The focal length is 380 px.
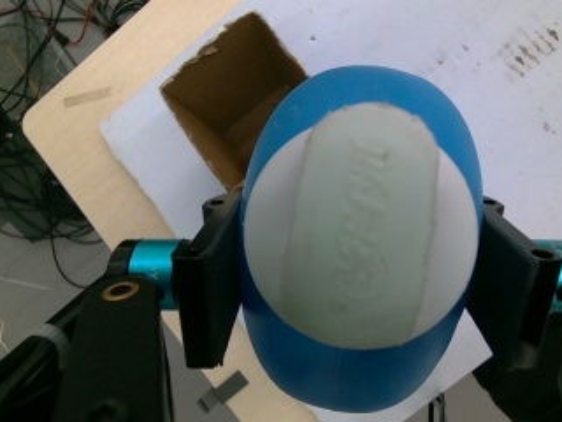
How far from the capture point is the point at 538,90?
0.398 metres

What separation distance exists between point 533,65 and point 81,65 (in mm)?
551

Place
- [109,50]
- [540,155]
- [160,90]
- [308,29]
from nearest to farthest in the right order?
1. [160,90]
2. [540,155]
3. [308,29]
4. [109,50]

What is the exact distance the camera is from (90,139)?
0.511 metres

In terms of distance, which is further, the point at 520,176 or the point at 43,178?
the point at 43,178

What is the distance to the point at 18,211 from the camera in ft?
4.124

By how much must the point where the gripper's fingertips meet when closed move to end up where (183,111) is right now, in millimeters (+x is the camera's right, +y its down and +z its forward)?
(-101, -91, 216)

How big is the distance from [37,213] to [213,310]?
4.530 feet

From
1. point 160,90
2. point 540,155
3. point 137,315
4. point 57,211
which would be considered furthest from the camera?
point 57,211

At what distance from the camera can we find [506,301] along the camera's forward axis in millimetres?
77

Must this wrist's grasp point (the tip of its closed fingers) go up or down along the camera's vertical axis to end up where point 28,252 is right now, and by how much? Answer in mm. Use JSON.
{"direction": "down", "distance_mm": 124}

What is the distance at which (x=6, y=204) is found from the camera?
126.5cm

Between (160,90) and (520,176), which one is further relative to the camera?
(520,176)

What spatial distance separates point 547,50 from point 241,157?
14.34 inches

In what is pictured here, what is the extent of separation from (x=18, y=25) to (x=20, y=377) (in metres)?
1.595

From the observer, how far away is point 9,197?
1243 mm

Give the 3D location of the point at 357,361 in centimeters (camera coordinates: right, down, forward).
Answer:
(1.7, 3.3, 8.3)

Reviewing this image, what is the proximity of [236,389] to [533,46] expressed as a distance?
52.8 cm

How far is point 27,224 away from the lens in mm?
1255

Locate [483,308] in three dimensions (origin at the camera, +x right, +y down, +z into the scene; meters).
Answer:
(0.049, 0.023, 0.087)

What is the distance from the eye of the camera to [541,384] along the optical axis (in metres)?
0.437

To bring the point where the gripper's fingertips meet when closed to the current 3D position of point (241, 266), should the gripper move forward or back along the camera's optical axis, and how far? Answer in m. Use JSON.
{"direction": "back", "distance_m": 0.019}

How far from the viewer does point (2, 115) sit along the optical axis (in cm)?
125.8

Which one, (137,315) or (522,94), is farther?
(522,94)

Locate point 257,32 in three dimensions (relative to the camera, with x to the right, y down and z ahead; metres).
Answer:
(-0.019, -0.146, 0.314)

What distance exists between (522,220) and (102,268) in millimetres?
1187

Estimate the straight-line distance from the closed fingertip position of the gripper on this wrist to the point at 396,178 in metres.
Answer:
0.049
